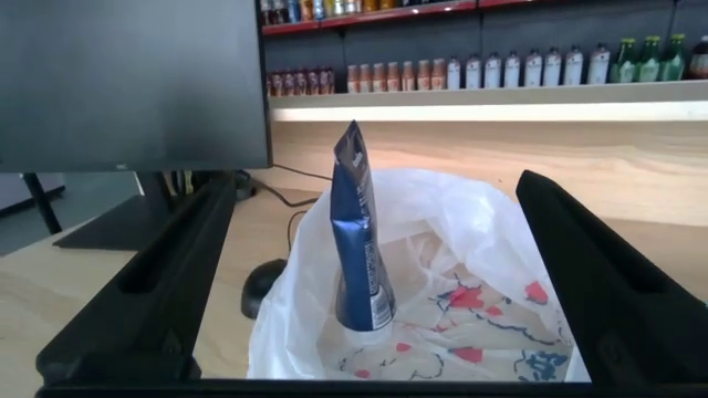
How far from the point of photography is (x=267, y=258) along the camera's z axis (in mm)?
481

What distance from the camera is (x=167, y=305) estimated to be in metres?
0.074

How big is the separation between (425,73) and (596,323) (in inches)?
70.02

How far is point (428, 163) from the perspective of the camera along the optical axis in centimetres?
56.2

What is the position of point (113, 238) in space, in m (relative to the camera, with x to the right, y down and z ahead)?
(-0.370, 0.063, 0.563)

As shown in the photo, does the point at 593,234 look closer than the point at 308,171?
Yes

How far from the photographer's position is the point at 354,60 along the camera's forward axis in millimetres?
2002

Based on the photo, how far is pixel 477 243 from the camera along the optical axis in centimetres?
37.4

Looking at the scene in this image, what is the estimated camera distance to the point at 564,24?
161.1 centimetres

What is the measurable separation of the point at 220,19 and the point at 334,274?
370 millimetres

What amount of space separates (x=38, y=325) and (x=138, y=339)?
0.478m

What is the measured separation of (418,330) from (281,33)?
6.967 ft

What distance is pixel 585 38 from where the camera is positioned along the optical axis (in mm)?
1600

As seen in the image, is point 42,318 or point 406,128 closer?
point 42,318

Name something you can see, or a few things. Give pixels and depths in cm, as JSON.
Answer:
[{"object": "pouch", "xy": [360, 243], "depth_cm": 25.9}, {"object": "bag", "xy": [487, 232], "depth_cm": 37.0}]

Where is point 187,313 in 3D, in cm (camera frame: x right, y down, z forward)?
(-3.8, 2.7, 8.3)

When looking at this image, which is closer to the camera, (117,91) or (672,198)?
(672,198)

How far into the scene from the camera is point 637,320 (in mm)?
70
